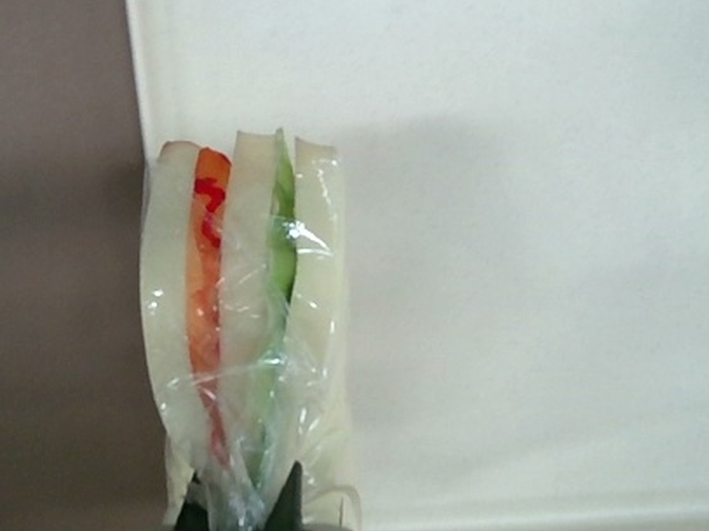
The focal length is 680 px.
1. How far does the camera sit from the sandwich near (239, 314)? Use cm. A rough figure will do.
14 cm
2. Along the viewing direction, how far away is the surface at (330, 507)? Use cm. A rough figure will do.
16 cm
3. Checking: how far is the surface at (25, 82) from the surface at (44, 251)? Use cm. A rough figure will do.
7 cm
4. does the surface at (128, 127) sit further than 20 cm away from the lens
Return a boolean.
True
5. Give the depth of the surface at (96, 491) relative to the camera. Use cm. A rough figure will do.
29 cm
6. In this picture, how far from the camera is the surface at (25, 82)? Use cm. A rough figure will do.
24 cm
